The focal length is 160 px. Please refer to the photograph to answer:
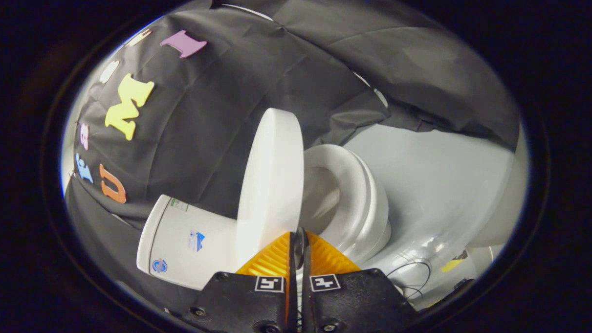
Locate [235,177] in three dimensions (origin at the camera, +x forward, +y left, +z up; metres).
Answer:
(1.002, 0.407, -0.085)

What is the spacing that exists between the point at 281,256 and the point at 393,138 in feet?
3.047

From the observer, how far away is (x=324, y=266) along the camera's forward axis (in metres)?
0.082

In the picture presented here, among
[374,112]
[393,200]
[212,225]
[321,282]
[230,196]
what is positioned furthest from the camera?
[230,196]

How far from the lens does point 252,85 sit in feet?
2.399

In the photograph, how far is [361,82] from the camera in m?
0.759

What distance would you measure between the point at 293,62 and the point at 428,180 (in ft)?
3.068

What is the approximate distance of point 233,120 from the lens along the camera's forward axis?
2.636 ft

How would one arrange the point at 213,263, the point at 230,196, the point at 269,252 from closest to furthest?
1. the point at 269,252
2. the point at 213,263
3. the point at 230,196

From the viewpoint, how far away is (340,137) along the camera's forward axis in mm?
1052

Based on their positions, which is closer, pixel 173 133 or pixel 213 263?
pixel 213 263

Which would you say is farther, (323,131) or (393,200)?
(323,131)

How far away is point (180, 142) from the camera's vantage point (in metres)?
0.720

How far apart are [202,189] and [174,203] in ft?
1.809

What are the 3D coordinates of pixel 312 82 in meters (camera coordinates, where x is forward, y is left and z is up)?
(0.778, -0.094, 0.555)

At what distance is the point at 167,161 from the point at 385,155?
1291 millimetres

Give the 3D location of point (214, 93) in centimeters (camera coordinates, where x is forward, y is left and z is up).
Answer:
(67.4, 43.5, 45.2)

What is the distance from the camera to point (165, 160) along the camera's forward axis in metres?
0.720

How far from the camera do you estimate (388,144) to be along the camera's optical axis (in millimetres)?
789

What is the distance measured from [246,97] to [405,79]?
2.566ft

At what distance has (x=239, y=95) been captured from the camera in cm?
73.7

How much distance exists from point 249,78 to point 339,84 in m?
0.514

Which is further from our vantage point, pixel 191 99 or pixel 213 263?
pixel 191 99
